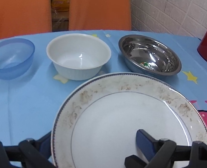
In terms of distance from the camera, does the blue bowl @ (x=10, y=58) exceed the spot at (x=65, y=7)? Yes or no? No
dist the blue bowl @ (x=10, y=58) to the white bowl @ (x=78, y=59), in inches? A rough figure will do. Around 6 inches
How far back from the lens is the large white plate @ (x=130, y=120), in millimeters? Around 166 millimeters
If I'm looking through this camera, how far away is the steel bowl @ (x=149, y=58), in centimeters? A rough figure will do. Around 35 centimeters
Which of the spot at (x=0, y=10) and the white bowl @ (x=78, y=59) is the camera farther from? The spot at (x=0, y=10)
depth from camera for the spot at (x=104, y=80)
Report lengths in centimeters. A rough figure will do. Around 17 centimeters
